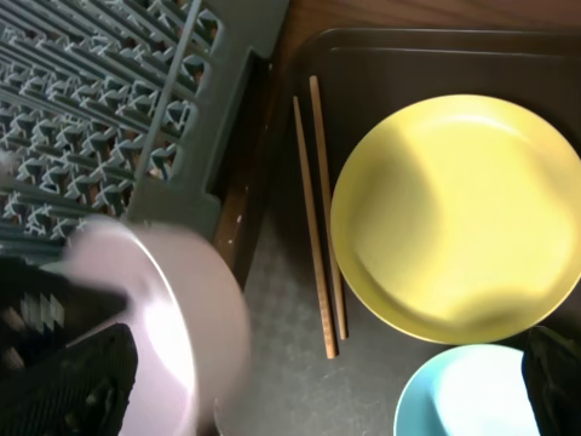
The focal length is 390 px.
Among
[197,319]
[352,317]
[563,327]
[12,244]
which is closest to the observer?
[197,319]

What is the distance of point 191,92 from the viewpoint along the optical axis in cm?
35.1

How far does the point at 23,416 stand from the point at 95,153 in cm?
47.3

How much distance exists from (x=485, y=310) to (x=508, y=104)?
0.153 metres

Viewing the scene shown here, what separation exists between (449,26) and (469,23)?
0.63 inches

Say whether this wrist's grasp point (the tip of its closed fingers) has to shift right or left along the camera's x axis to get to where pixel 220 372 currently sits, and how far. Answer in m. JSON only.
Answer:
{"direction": "left", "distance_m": 0.040}

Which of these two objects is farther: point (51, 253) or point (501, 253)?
point (51, 253)

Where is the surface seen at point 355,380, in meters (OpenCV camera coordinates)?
(0.053, 0.131, 0.313)

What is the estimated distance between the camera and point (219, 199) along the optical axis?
40.6 centimetres

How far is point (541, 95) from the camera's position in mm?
284

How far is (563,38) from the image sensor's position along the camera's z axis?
11.12 inches

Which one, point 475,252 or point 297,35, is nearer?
point 475,252

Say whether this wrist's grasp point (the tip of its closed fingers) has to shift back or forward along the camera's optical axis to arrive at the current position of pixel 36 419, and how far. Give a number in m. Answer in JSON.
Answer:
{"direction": "back", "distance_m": 0.025}

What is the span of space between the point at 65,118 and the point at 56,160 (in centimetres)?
5.7

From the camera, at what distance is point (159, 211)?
1.128 feet

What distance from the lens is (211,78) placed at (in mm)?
360

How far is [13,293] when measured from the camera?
0.203 m

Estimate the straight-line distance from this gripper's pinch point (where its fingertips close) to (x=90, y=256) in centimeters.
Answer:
18.3

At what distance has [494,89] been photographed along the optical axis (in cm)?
30.1

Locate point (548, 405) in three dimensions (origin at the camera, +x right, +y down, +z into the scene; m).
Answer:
(0.056, 0.041, 0.080)

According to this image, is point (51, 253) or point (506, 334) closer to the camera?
point (506, 334)

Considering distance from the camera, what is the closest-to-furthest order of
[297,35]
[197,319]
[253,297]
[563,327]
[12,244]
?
[197,319]
[563,327]
[253,297]
[297,35]
[12,244]

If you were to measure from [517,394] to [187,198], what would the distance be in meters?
0.306

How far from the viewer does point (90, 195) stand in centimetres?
47.9

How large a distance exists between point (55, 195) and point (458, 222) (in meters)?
0.454

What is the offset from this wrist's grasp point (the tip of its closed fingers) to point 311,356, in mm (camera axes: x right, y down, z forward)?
(11, 84, 239)

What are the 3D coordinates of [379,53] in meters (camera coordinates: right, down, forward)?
(0.082, -0.151, 0.353)
